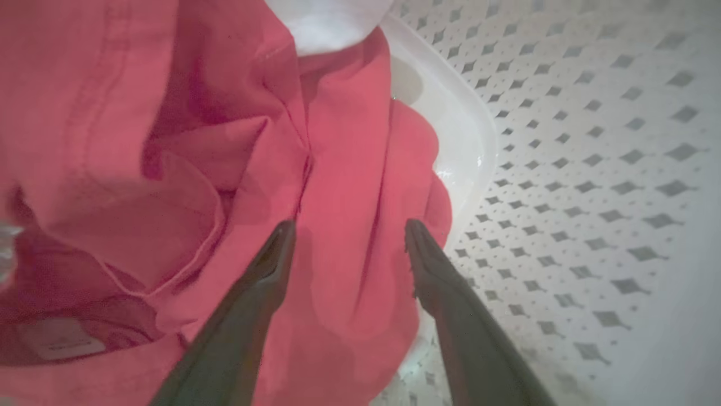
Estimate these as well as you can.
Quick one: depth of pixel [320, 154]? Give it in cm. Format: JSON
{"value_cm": 13.3}
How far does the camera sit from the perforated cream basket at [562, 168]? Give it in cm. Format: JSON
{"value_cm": 13.1}
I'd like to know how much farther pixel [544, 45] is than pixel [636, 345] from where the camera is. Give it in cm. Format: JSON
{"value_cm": 3.2}
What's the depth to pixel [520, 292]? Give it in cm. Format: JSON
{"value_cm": 12.5}
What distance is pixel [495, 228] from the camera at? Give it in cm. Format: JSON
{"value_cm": 15.7}
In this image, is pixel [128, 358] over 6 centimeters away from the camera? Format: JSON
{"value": true}
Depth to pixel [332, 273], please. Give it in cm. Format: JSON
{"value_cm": 12.4}
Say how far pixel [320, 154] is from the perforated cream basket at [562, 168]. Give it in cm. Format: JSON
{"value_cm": 11.8}
